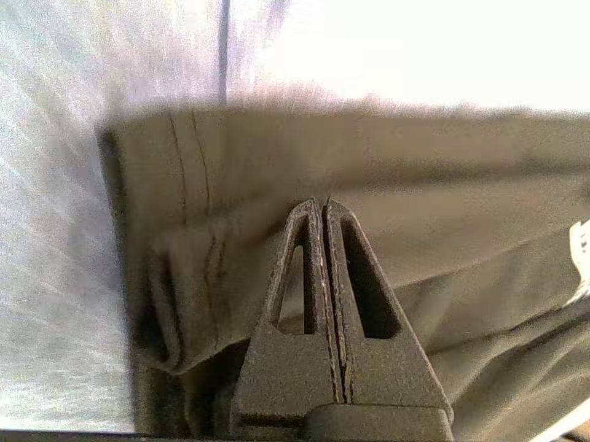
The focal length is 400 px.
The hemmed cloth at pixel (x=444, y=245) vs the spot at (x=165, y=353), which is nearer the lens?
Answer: The spot at (x=165, y=353)
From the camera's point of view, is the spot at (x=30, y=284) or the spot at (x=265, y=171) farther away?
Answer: The spot at (x=265, y=171)
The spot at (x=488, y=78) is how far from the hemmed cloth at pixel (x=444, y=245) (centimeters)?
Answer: About 8.6 cm
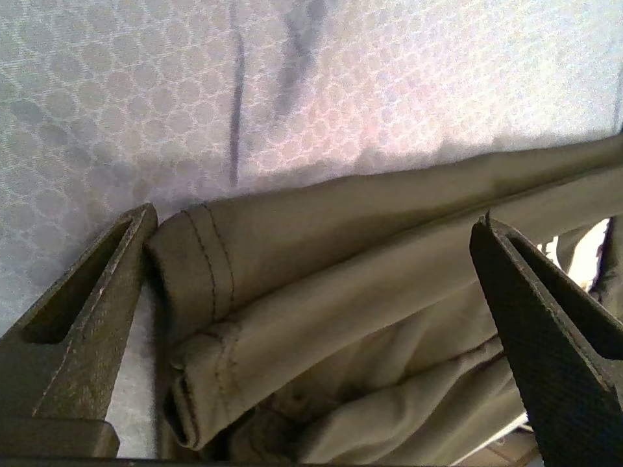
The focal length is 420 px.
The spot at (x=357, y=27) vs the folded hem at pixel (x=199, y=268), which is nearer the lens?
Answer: The folded hem at pixel (x=199, y=268)
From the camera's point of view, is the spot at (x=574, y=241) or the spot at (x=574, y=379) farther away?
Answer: The spot at (x=574, y=241)
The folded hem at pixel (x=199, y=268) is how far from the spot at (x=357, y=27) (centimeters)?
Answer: About 11.1 cm
